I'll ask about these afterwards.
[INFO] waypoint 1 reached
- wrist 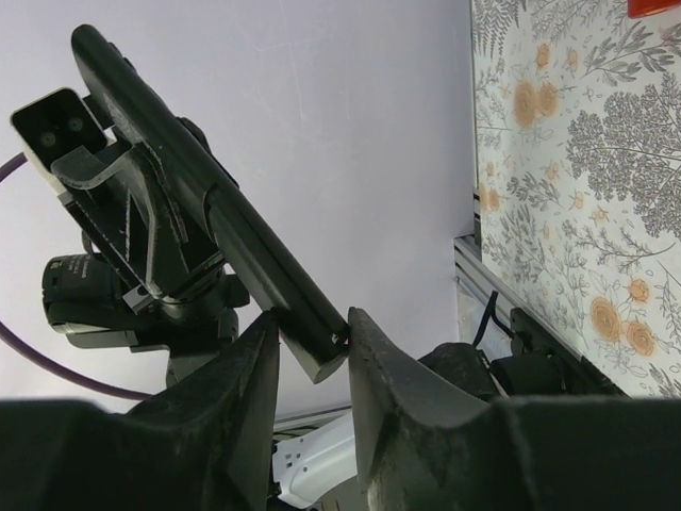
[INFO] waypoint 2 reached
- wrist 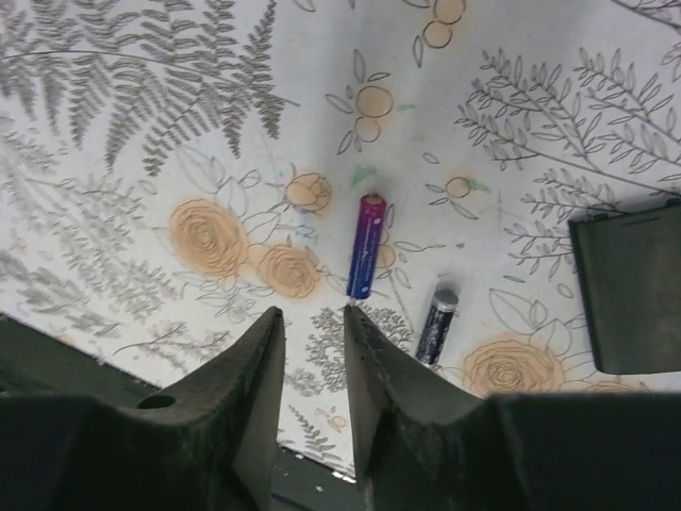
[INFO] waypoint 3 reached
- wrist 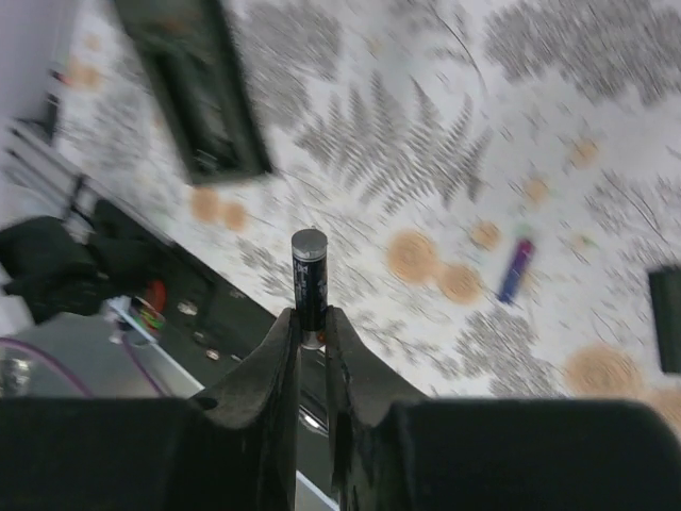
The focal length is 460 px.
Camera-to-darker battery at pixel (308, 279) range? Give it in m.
0.128
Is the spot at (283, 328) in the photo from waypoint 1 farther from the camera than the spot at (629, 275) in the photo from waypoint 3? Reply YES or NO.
NO
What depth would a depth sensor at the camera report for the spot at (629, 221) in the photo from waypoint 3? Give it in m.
0.284
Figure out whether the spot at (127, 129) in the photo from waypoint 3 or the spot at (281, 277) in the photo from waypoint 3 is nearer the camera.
spot at (281, 277) in the photo from waypoint 3
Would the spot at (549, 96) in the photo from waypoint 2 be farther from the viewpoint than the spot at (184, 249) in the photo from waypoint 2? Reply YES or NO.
NO
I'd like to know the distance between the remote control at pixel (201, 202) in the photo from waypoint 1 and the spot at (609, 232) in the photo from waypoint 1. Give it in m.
0.352
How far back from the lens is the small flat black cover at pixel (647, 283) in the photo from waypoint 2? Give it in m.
0.161
